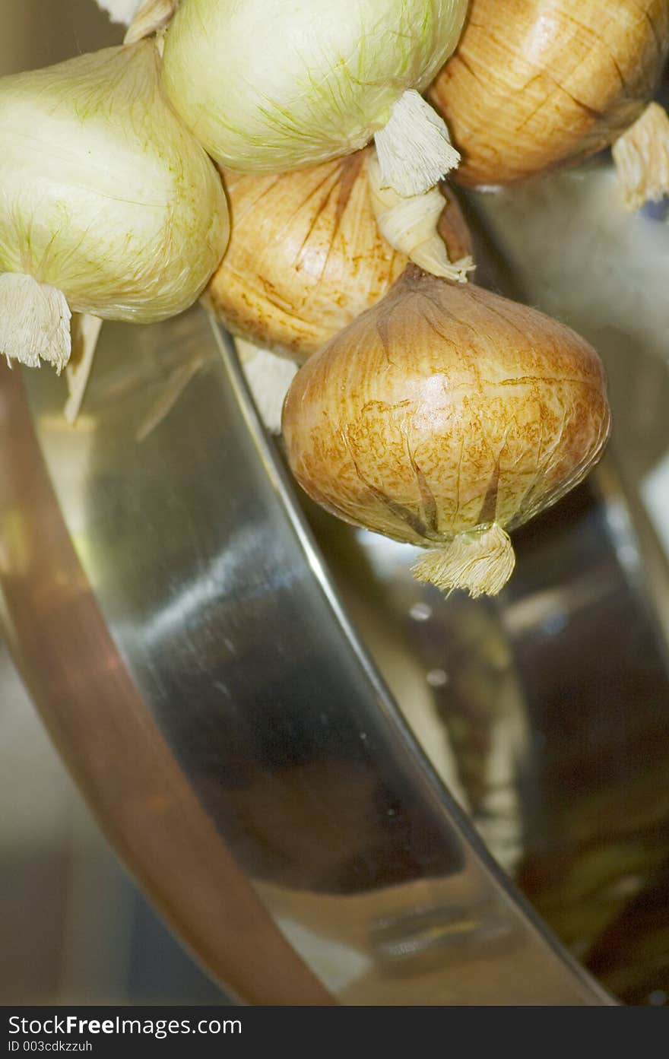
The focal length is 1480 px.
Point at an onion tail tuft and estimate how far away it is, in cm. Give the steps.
Location: (415, 226)
Edges: (367, 166), (463, 282)
Size in the image = sqrt((463 - 367)**2 + (282 - 166)**2) = 151 px
True size ~ 3.3 cm
Depth = focal length * true size / size in the image = 1480 * 3.3 / 151 = 32.3 cm
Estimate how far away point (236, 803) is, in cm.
39.0
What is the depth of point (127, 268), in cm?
30.8
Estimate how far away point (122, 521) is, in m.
0.398
